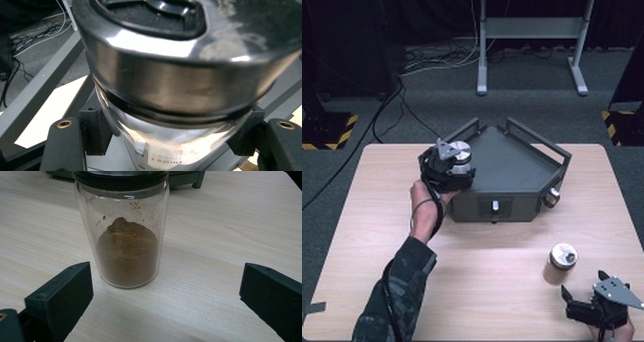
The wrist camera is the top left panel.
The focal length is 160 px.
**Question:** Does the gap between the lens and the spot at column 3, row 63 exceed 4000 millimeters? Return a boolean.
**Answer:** false

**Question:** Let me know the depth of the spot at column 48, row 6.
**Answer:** 208.9 centimeters or so.

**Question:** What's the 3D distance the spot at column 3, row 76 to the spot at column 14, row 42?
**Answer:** roughly 61.7 centimeters

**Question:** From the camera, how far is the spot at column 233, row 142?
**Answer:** Estimated at 8.3 centimeters.

